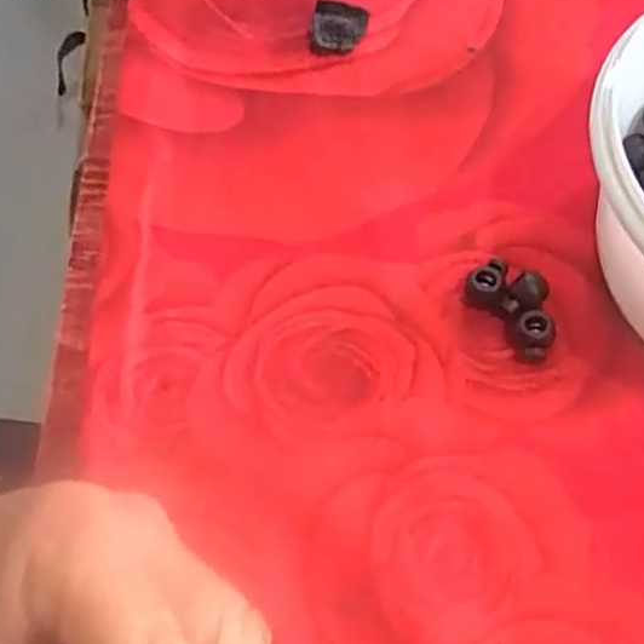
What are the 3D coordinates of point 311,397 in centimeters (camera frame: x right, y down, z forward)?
(-0.1, 2.6, 29.2)

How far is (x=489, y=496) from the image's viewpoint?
0.269 metres

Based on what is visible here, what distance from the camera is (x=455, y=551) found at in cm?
26.2

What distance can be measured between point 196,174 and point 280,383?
10.3cm

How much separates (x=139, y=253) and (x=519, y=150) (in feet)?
0.524

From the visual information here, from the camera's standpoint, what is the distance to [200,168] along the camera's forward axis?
13.77 inches

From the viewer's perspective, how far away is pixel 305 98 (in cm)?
36.1

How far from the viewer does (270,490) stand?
27.8cm

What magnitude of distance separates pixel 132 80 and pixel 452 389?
7.71 inches

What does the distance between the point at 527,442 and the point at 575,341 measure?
0.044m

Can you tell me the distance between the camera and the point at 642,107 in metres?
0.303

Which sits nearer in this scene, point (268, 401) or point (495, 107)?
point (268, 401)

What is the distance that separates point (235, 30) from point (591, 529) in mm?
267

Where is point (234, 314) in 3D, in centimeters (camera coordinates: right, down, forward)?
(-3.0, -0.3, 31.4)

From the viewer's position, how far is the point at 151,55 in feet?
1.238

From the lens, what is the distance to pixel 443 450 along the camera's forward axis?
0.918 ft

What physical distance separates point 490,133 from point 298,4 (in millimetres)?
112

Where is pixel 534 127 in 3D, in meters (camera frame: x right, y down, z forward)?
(0.094, -0.086, 0.347)

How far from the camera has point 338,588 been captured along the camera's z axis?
0.259 metres
